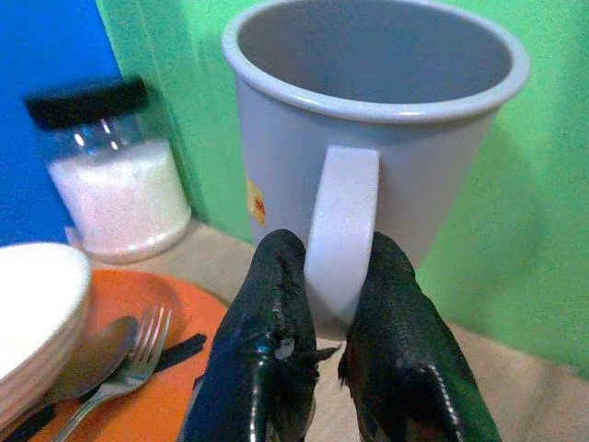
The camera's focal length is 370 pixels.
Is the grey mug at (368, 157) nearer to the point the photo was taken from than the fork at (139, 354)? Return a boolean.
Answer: true
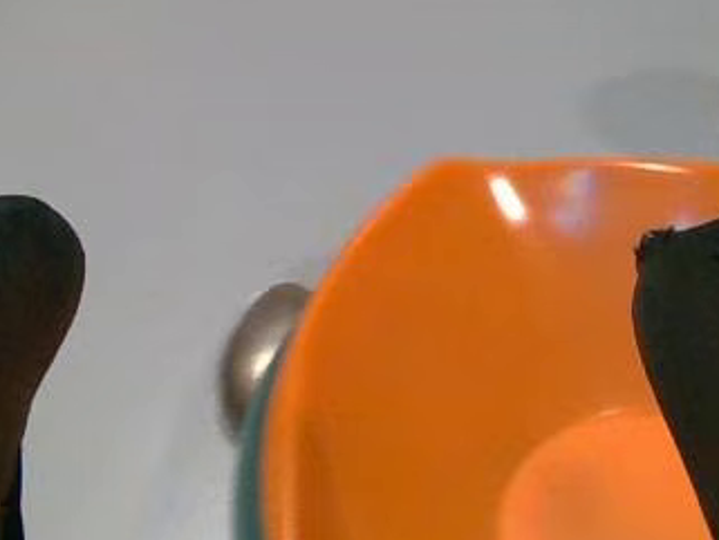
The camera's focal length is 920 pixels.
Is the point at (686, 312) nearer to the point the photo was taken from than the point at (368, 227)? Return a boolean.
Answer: true
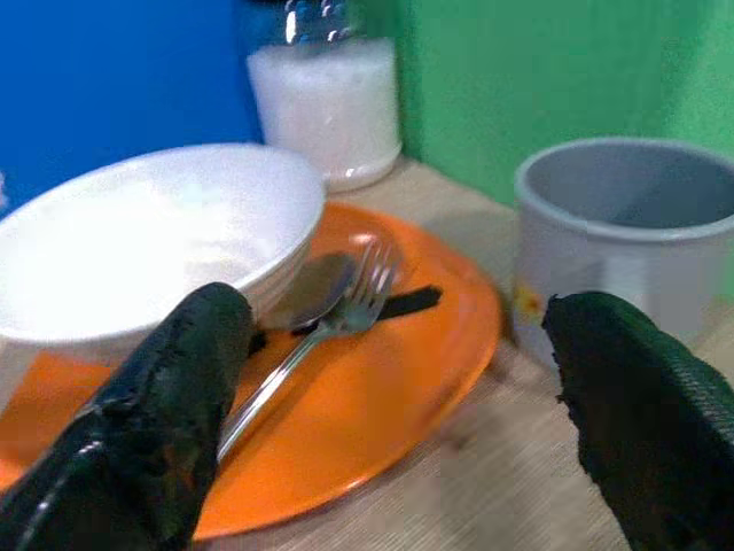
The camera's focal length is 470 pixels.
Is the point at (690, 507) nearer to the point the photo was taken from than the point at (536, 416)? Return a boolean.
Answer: true
